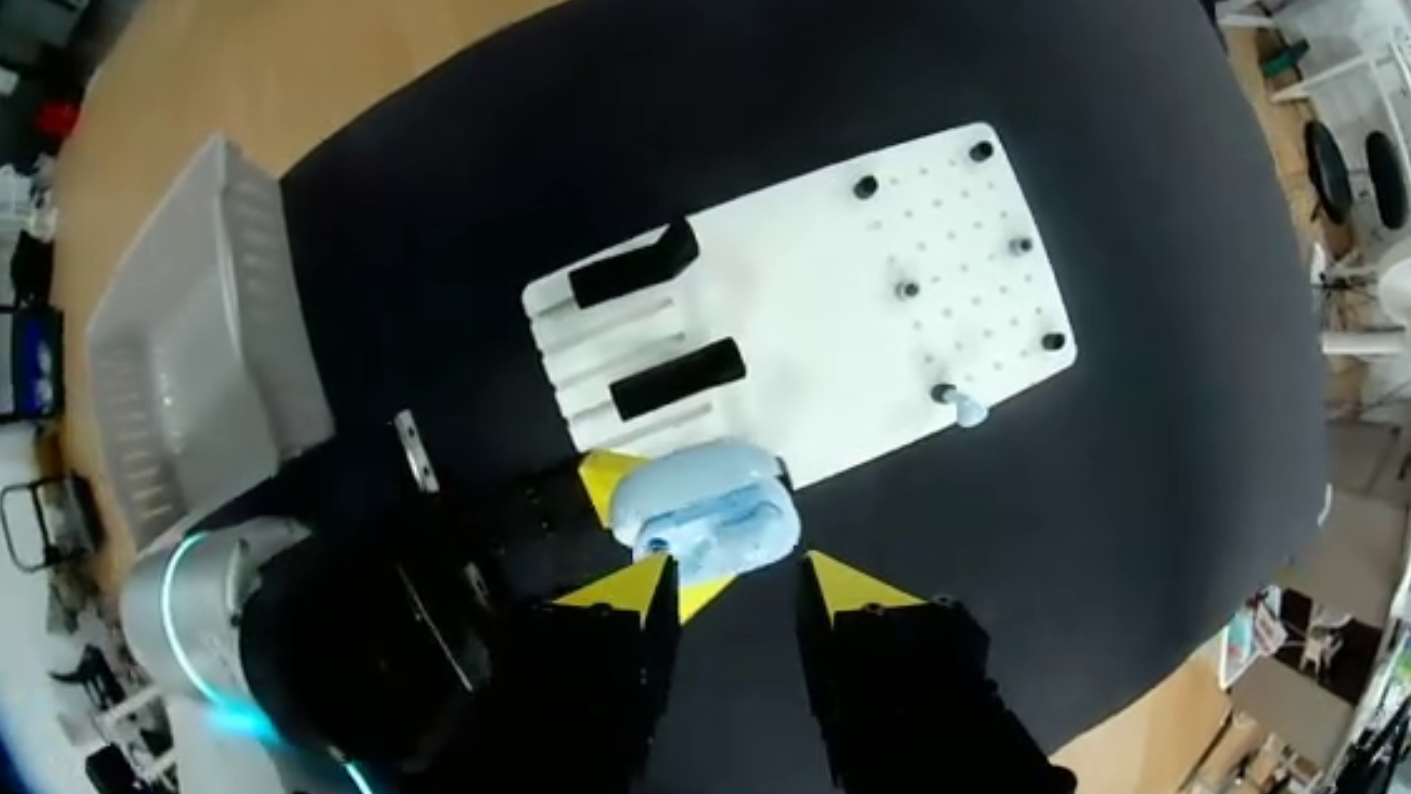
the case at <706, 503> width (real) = 50 millimetres
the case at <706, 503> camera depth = 144 millimetres
